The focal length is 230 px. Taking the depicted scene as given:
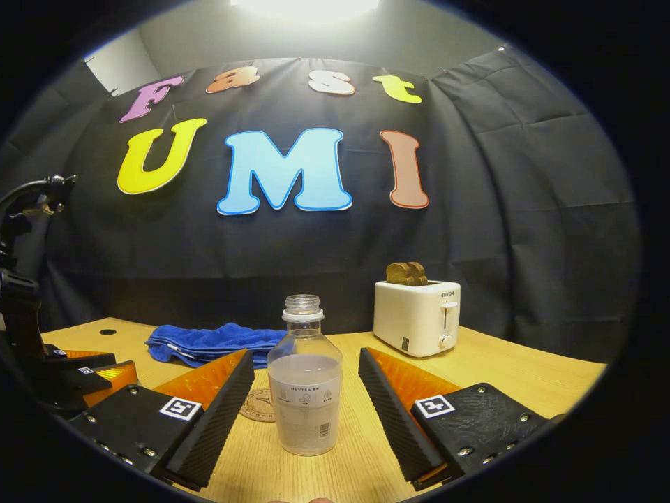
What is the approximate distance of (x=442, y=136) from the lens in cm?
67.4

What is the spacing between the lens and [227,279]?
0.483 metres

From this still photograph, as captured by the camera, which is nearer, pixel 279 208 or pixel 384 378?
pixel 384 378

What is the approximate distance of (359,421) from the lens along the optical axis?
18.4cm

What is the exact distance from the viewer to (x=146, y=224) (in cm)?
44.3

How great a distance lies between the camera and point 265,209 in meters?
0.511

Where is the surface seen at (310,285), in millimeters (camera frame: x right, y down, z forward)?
(-57, 91, 519)

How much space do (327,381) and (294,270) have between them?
1.316 feet

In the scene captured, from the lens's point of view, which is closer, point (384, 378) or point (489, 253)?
point (384, 378)

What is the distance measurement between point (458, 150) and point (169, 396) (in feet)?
3.187

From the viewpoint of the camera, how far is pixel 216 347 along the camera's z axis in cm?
32.4

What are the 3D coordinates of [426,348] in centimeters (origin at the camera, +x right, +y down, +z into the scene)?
(16.8, 19.2, 34.1)

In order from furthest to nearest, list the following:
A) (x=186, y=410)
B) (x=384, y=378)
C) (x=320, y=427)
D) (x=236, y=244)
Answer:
(x=236, y=244) > (x=320, y=427) > (x=384, y=378) > (x=186, y=410)

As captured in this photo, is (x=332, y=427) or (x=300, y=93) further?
(x=300, y=93)

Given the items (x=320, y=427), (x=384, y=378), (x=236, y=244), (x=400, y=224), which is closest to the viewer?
(x=384, y=378)

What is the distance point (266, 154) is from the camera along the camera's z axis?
1.751 feet

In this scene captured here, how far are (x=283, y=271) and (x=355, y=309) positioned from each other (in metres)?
0.208

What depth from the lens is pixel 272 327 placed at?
19.57 inches

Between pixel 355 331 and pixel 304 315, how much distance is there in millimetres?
448

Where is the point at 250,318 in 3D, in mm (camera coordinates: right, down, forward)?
(-201, 185, 489)

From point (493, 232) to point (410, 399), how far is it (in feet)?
2.647

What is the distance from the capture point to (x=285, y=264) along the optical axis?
0.511 meters

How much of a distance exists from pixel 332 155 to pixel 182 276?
1.776ft
